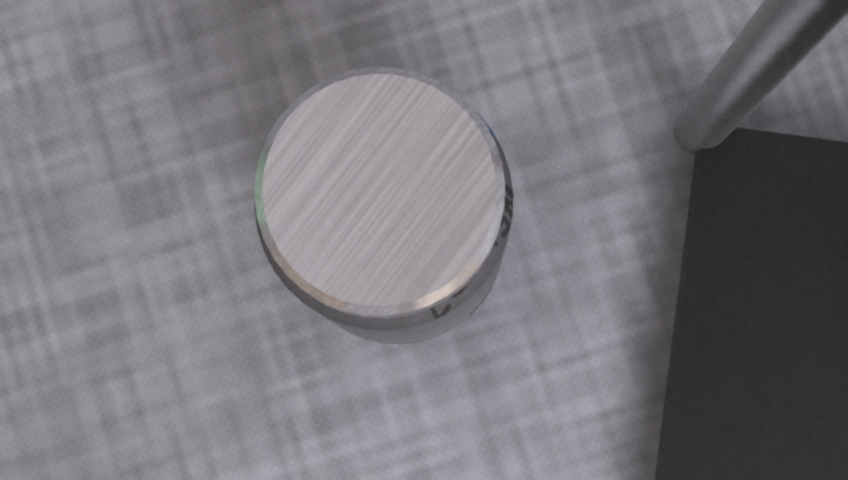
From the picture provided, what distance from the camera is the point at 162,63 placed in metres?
0.46

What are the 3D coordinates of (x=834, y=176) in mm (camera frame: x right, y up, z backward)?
(116, 18, -435)

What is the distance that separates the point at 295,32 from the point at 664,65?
109 mm

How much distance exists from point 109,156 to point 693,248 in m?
0.17

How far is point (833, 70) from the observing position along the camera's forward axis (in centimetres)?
45.0

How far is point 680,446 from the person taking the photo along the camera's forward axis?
42.8 centimetres

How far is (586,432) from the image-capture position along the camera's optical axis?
44.0 cm

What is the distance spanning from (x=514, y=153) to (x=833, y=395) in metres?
0.11

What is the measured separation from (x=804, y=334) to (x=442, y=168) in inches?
5.62

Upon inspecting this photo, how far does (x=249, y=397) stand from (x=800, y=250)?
0.16 meters

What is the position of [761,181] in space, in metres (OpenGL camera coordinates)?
(0.095, 0.016, -0.435)

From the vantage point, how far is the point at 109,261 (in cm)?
44.9

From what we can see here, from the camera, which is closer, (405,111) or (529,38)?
(405,111)

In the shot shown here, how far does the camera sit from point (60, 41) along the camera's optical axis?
456 millimetres

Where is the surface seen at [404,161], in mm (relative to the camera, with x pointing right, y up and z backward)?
(-4, 17, -340)

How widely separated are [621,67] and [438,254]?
13.7cm

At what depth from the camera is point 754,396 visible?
1.407 ft

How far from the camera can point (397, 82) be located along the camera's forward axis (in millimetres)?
342

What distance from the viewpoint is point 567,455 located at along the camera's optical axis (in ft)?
1.44

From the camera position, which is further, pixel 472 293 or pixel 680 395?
pixel 680 395

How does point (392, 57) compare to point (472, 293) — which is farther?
point (392, 57)
